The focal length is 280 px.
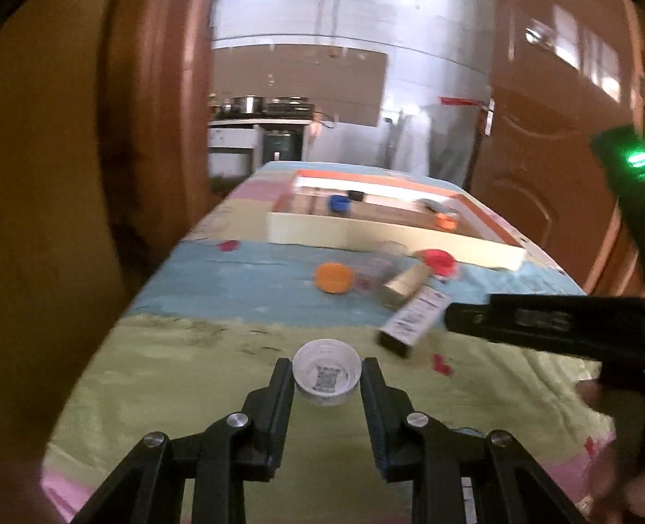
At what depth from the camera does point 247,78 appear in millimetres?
1855

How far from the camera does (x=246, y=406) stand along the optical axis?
8.2 centimetres

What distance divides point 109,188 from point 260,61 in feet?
7.39

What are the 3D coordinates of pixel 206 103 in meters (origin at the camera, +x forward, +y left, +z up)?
(0.300, 0.148, 0.208)

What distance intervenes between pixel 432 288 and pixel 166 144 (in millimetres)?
299

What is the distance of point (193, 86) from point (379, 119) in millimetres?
2098

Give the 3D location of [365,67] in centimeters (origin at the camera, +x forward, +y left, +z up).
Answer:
(181.8, -32.4, 155.2)

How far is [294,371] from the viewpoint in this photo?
0.11 m

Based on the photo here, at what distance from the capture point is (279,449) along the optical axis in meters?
0.07

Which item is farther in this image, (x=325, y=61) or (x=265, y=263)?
(x=325, y=61)

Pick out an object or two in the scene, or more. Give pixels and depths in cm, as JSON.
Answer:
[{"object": "white bottle cap", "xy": [327, 379], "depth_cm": 11.1}]

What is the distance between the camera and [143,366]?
0.14 metres

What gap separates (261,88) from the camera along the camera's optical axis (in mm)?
1899

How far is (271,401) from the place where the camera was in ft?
0.28

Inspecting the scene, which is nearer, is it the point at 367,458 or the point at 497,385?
the point at 367,458

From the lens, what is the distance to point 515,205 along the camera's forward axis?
0.82 meters

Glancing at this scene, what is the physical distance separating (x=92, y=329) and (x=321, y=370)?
0.590 ft

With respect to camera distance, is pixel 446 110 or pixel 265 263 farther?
pixel 446 110
